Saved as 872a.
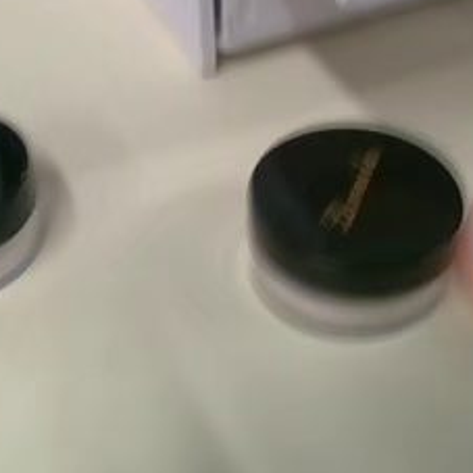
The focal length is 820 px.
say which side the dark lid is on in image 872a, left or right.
right

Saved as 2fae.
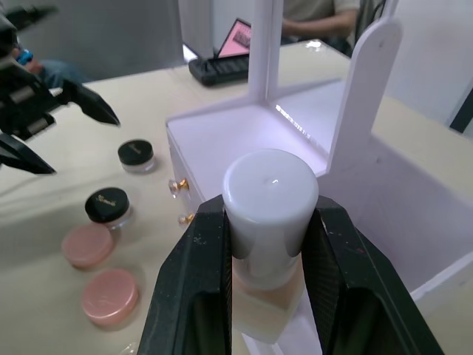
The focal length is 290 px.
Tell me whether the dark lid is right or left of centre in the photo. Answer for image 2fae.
left

